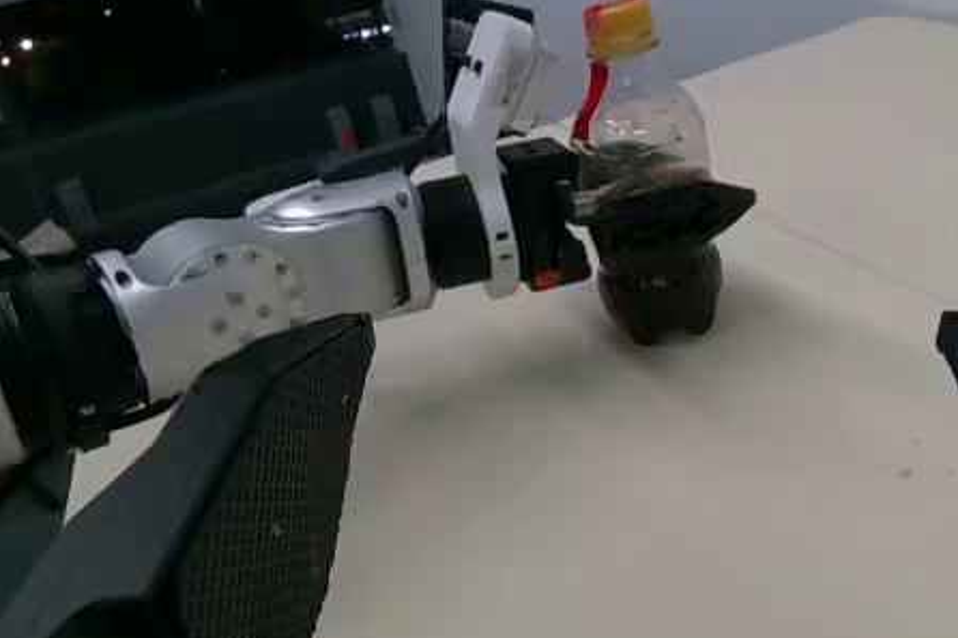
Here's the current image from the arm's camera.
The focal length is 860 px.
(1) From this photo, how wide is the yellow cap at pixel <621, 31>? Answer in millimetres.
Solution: Just about 30 millimetres.
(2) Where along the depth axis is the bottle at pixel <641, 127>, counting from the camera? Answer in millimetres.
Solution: Depth: 380 millimetres.
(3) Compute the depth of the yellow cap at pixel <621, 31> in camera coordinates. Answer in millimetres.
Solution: Somewhere near 378 millimetres.
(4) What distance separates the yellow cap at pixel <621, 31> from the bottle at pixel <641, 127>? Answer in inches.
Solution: About 1.7 inches, straight-line.
